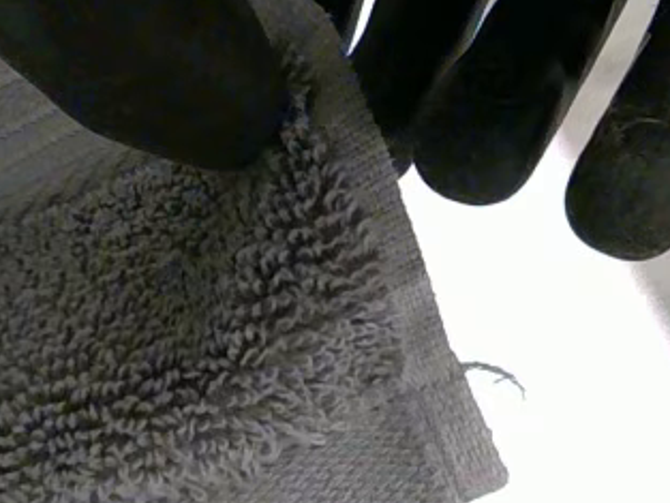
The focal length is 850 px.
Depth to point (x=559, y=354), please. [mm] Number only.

592

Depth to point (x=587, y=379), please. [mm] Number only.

600

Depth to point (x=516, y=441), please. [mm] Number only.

524

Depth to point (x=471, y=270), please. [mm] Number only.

565

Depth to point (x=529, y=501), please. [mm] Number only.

510

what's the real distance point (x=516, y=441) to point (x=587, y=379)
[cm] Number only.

10.5

